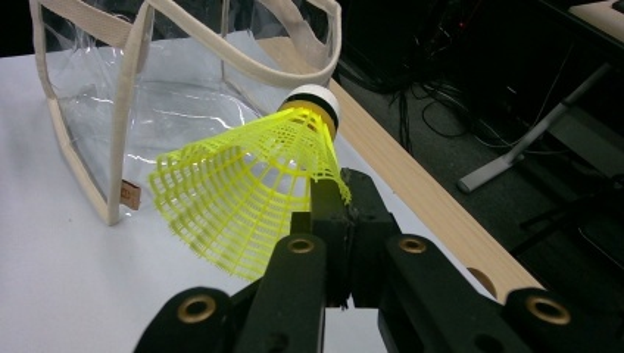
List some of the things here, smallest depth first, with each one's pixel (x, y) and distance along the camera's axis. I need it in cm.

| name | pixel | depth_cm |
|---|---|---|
| clear plastic bag | [130, 83] | 22.9 |
| black cable | [399, 97] | 169.4 |
| black cable | [346, 72] | 173.9 |
| black cable | [436, 88] | 182.3 |

